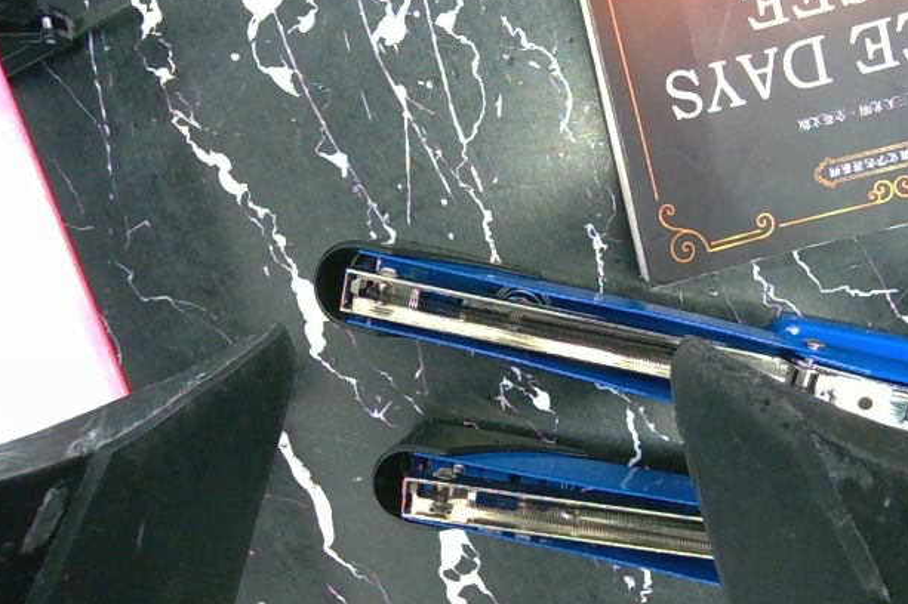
To center on the dark paperback book, the arm must translate right.
